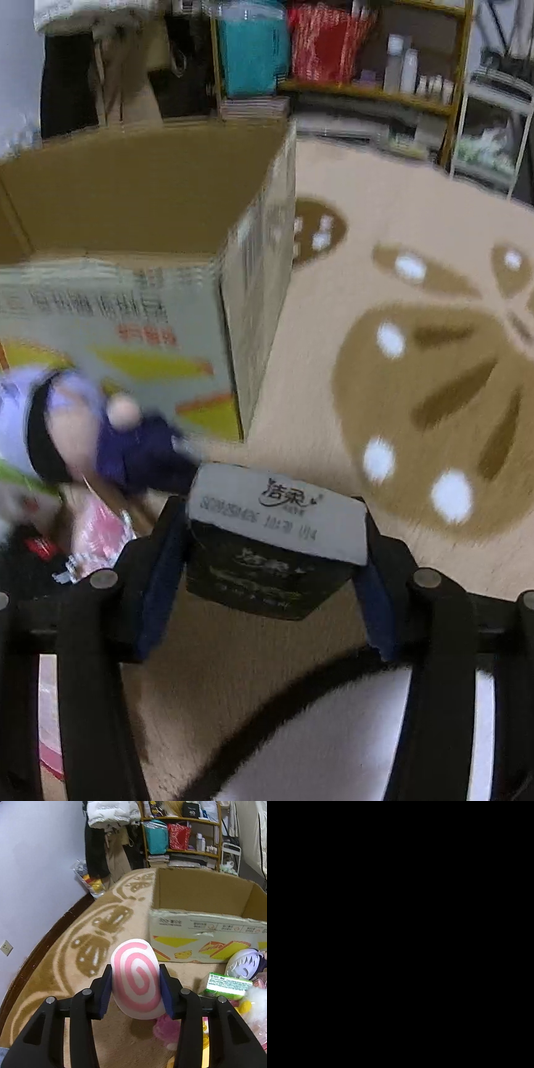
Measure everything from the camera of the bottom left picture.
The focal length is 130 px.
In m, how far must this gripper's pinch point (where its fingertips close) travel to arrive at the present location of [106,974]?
0.041

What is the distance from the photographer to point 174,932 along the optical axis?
0.146 meters

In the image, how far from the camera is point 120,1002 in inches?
3.69

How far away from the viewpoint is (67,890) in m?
0.993

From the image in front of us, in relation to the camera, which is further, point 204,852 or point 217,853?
point 204,852

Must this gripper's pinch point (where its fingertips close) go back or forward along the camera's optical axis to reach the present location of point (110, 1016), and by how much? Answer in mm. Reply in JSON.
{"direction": "forward", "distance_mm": 22}

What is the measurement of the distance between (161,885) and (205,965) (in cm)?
18.0

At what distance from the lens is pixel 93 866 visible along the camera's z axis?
90.9cm

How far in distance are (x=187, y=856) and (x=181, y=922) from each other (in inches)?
45.55

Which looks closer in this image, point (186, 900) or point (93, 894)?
point (186, 900)

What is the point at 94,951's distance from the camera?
25.5 centimetres

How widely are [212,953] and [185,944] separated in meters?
0.054

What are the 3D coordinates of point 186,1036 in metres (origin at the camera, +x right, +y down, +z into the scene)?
(0.024, 0.046, 0.039)

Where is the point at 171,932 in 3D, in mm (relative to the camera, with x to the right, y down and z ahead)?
(45, -2, 149)

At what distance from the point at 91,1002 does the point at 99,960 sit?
0.571 feet

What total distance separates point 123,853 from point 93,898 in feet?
1.937

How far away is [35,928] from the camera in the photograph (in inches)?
30.67

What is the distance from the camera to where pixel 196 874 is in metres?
0.210

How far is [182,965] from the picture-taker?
0.202 meters

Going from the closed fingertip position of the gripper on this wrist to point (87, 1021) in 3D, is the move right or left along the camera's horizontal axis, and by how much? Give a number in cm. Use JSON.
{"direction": "left", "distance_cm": 2.6}

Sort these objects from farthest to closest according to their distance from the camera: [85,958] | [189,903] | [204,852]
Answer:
[204,852] > [189,903] > [85,958]

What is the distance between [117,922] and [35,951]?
2.985 ft

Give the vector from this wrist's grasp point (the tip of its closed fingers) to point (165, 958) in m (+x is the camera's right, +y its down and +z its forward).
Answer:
(0.050, 0.003, 0.069)

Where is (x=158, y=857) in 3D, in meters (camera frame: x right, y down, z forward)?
(0.222, -0.686, 0.961)

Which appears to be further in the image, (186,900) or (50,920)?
(50,920)

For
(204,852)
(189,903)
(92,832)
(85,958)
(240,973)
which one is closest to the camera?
(240,973)

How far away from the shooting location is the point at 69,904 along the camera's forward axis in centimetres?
107.0
